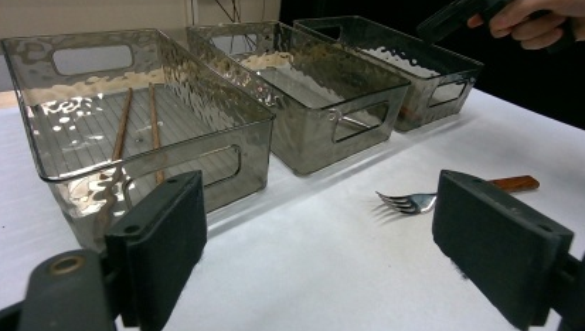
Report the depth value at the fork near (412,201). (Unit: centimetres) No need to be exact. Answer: 29 cm
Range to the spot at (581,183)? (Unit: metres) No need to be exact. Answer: 0.36 m
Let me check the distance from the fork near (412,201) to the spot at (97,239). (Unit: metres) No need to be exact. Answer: 0.26 m
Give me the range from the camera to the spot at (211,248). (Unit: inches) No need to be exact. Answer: 9 in
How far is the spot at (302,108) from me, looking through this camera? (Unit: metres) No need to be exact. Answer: 0.26 m
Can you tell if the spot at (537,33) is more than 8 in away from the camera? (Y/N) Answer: Y
